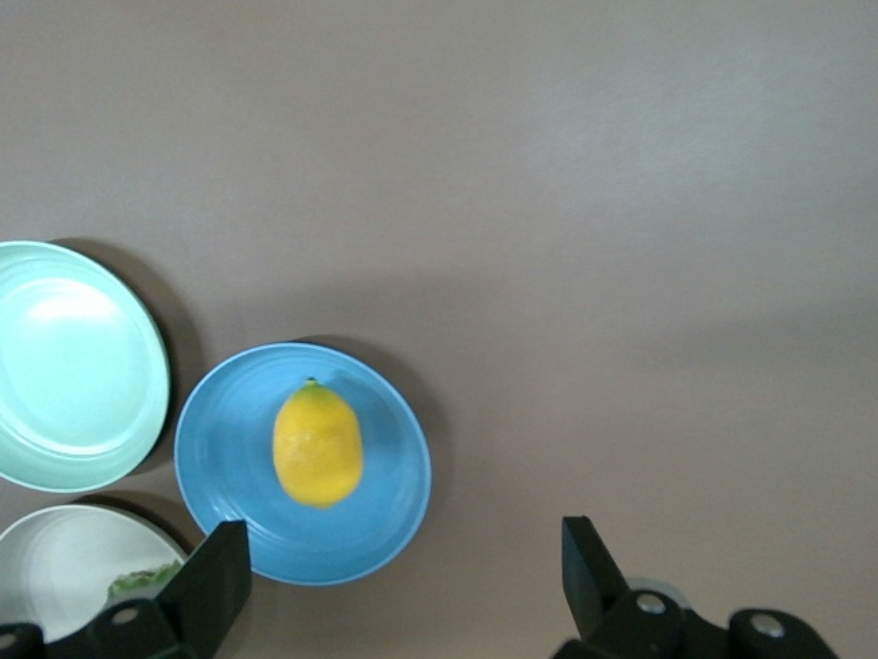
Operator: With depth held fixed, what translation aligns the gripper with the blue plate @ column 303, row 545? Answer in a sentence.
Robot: In the plane at right angles to the fingers, the tool must move to align with the blue plate @ column 303, row 545 by 99 millimeters left and 142 millimeters down.
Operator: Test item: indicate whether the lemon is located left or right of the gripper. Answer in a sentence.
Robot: Relative to the end effector, the lemon falls on the left.
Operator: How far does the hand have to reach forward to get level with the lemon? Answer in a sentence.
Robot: The remaining forward travel before the fingers are even with the lemon is 188 millimeters.
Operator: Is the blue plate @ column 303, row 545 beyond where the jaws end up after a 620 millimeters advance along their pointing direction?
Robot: no
